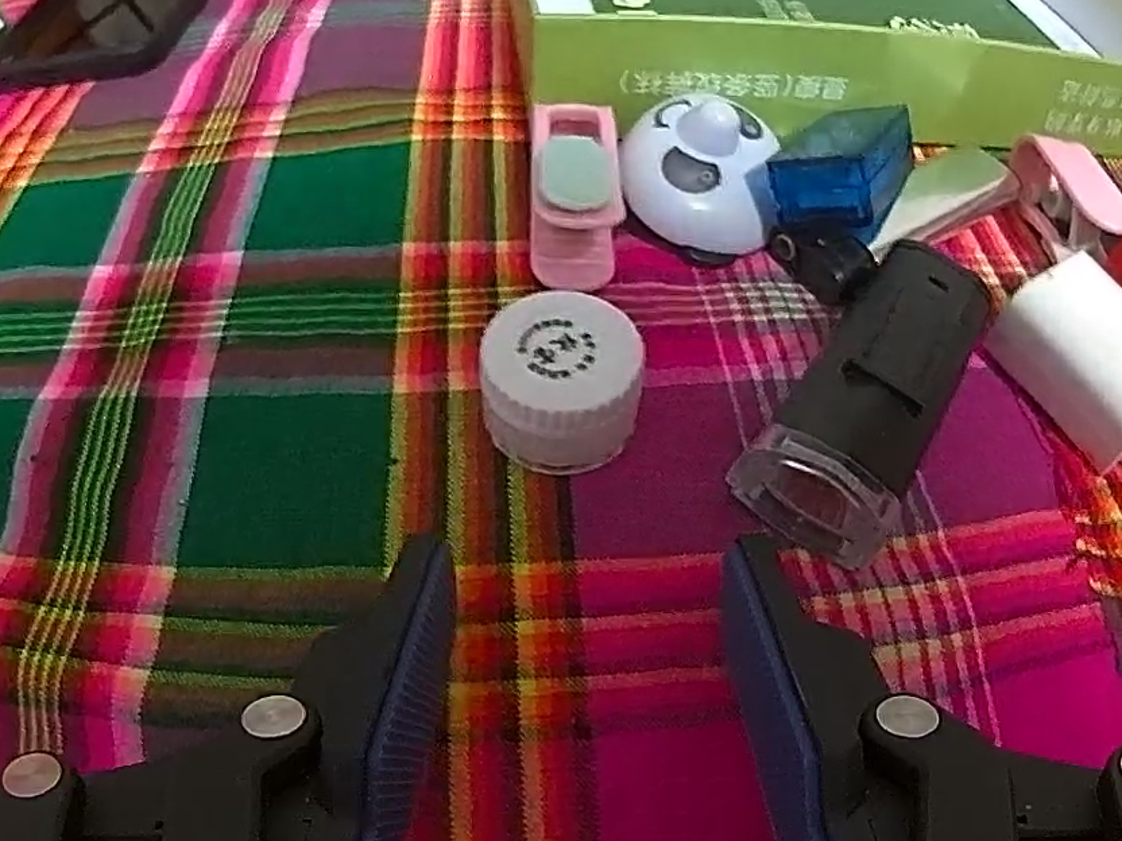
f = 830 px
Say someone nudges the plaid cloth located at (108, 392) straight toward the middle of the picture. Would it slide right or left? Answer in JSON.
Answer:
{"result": "right"}
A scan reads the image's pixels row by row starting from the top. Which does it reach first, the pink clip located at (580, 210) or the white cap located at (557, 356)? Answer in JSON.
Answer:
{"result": "the pink clip"}
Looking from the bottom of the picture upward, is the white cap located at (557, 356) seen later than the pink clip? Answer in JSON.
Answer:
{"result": "no"}
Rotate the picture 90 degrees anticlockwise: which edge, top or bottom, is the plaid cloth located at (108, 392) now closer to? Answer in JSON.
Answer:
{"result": "bottom"}
